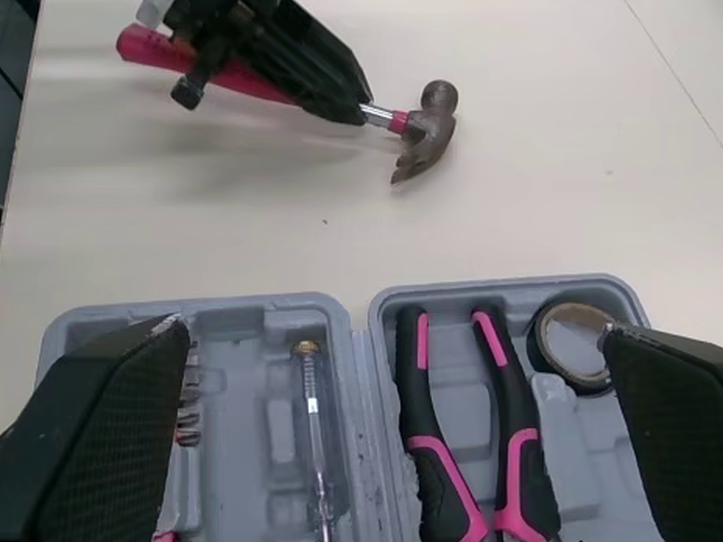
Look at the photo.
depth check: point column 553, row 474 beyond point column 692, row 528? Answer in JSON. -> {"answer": true}
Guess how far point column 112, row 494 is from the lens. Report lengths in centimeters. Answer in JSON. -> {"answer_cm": 6.7}
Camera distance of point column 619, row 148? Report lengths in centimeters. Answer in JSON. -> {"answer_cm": 35.0}
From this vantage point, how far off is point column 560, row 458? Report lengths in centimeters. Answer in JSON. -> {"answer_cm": 22.3}
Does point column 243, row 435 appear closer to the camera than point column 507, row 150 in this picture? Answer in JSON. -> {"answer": true}
